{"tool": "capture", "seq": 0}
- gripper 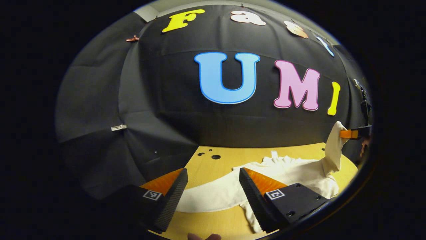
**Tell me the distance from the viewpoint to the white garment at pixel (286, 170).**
Approximately 0.386 metres

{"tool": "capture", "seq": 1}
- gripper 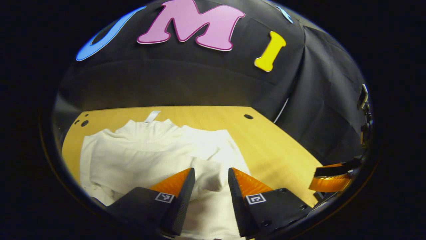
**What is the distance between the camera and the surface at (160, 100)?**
Approximately 0.415 metres

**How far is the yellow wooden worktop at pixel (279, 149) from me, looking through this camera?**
Approximately 0.359 metres

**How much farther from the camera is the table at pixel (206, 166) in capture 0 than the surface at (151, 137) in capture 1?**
0.219 metres

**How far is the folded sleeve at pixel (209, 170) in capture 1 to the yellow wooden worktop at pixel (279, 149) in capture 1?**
Approximately 0.322 metres

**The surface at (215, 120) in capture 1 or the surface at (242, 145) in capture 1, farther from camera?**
The surface at (215, 120) in capture 1

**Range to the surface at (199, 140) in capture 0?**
Approximately 0.652 metres

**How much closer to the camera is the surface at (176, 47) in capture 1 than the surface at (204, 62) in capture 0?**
0.188 metres

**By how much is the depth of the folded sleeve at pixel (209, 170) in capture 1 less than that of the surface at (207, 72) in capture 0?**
0.276 metres

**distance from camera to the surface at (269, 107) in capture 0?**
Approximately 0.513 metres

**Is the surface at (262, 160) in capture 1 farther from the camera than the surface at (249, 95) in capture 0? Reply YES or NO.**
NO

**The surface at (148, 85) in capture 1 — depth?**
Approximately 0.336 metres

